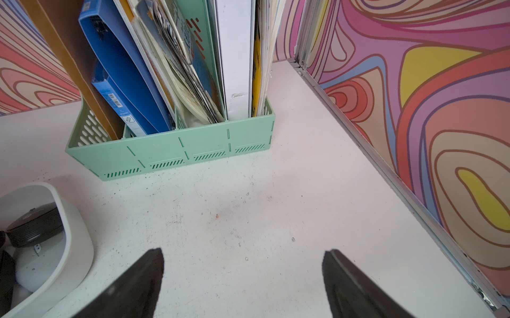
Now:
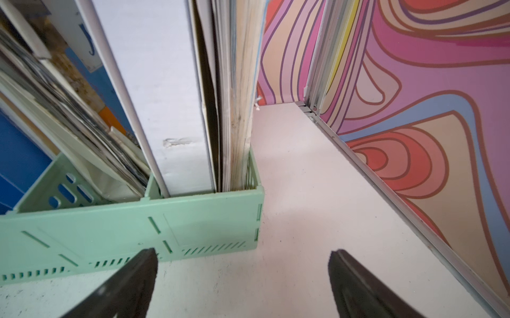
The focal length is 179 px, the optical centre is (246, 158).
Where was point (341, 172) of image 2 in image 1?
[315, 109]
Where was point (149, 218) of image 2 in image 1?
[227, 129]
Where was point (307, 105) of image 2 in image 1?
[297, 61]
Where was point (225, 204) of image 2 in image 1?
[258, 122]
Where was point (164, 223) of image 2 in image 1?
[231, 133]
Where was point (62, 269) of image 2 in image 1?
[181, 161]
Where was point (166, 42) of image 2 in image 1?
[241, 57]
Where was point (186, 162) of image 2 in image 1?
[239, 105]
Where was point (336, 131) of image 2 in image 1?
[318, 81]
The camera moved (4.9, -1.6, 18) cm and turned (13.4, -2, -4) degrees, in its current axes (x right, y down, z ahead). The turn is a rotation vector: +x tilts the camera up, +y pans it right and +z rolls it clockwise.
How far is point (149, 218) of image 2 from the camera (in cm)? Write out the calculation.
Match in image 1: (227, 129)
Lens distortion: small
Corrected for the turn = (227, 129) rotated by (-13.4, 2, 4) degrees = (234, 170)
Parallax in x = 234 − 149 = 85 px
Pixels from centre = 234 − 246 = -12 px
Depth = (focal length × move right − pixels from centre × move ahead) / parallax = (179 × 4.9 − (-12) × 18) / 85 = (877.1 − (-216)) / 85 = 1093.1 / 85 = 12.9 cm
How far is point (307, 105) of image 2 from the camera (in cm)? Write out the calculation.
Match in image 1: (297, 61)
Lens distortion: small, but non-square pixels can throw off triangulation
Estimated depth ≈ 47.6 cm
